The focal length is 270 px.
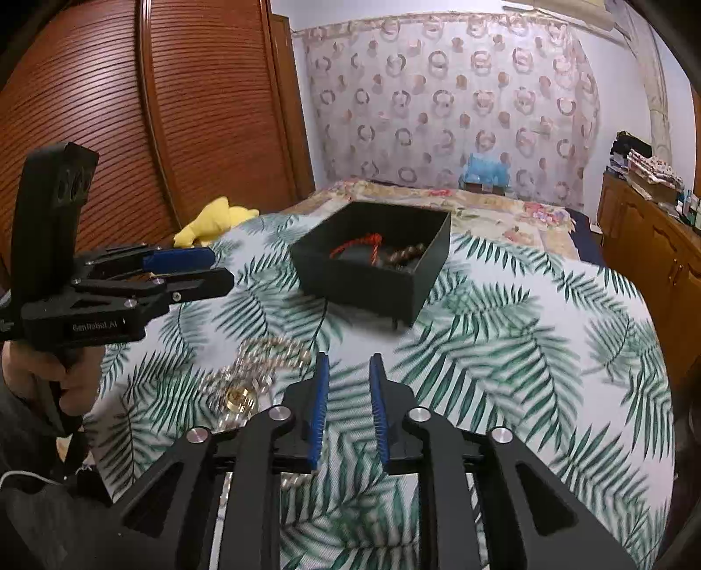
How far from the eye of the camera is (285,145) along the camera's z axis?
1.27 metres

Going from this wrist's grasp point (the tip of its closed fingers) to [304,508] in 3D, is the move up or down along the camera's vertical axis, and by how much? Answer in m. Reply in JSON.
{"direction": "down", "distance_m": 0.093}

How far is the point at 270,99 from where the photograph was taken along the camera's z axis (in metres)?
1.07

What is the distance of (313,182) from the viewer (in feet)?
7.91

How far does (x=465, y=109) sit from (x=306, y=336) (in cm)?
205.2

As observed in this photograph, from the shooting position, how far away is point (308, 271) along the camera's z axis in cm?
26.1

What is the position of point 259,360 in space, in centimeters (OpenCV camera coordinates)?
(-7.9, 5.7, 22.4)

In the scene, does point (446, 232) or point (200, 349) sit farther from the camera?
point (446, 232)

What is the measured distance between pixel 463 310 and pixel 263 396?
0.622 ft

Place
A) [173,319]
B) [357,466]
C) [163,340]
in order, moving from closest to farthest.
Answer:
[357,466], [163,340], [173,319]

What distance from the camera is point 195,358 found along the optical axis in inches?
9.25

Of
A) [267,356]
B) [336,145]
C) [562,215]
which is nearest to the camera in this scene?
[267,356]

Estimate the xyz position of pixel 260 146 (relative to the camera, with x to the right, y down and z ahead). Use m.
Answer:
(-0.432, -0.730, 1.129)

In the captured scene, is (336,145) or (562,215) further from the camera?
(336,145)

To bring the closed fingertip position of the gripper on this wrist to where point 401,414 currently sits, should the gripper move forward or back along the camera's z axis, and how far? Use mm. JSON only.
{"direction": "back", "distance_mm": 48}

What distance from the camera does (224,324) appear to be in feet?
0.89

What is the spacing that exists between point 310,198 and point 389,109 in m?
1.12

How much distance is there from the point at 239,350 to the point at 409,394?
7.50 inches

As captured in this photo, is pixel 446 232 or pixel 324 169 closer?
pixel 446 232

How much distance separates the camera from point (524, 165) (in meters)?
1.50

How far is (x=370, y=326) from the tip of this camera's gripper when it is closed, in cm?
11.1

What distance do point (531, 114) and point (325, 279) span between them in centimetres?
205.8

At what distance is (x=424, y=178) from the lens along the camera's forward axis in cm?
195.4

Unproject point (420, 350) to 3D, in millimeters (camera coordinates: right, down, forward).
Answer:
(58, 44, 209)

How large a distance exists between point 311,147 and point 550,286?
2.45 meters

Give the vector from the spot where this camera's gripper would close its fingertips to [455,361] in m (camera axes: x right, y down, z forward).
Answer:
(0.081, 0.014, 0.065)

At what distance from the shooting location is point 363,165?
2.11 metres
